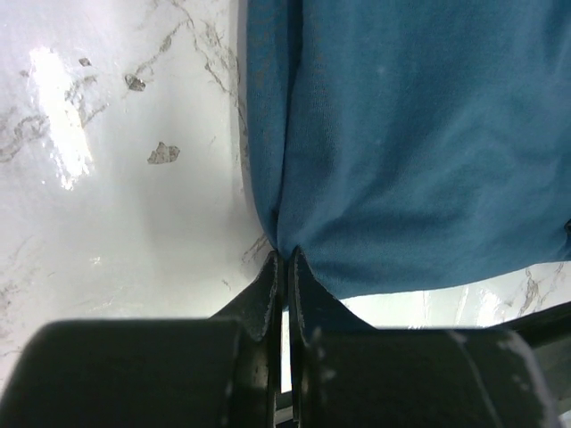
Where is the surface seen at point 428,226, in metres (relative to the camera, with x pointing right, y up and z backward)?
(0.067, -0.005, -0.169)

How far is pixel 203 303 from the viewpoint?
15.4 cm

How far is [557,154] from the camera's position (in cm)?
19.6

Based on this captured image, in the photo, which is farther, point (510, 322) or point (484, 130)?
point (510, 322)

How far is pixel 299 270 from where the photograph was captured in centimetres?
12.0

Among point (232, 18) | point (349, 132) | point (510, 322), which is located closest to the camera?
point (232, 18)

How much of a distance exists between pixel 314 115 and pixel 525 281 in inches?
8.33

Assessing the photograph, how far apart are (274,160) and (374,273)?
7.4 cm

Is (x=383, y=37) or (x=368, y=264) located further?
(x=368, y=264)

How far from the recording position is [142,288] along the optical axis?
0.460ft

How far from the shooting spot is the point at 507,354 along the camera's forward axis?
0.105 feet

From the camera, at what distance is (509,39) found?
14.9 cm

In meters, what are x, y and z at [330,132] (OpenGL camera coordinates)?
(0.015, 0.032, -0.135)

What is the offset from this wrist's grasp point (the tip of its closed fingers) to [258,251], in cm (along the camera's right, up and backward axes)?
(-1.3, 0.3, -0.5)

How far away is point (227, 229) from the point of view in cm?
14.5

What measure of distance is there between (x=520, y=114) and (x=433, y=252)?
0.263 feet

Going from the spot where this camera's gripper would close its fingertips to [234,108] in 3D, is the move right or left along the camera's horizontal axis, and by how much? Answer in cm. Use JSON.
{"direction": "left", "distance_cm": 1.9}

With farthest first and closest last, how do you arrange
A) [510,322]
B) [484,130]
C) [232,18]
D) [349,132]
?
[510,322], [484,130], [349,132], [232,18]

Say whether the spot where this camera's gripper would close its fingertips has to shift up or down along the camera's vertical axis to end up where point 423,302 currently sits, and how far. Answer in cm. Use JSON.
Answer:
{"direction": "down", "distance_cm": 3.4}

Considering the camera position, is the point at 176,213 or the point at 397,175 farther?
the point at 397,175

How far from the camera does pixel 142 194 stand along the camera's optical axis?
12.7 cm

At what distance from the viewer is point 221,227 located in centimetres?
14.3

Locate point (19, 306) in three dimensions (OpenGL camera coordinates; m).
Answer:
(-0.098, -0.033, -0.125)

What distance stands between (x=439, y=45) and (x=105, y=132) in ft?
0.432

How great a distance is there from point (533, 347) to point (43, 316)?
343mm

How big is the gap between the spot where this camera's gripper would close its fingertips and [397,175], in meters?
0.061

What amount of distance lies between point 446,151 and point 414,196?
0.025 metres
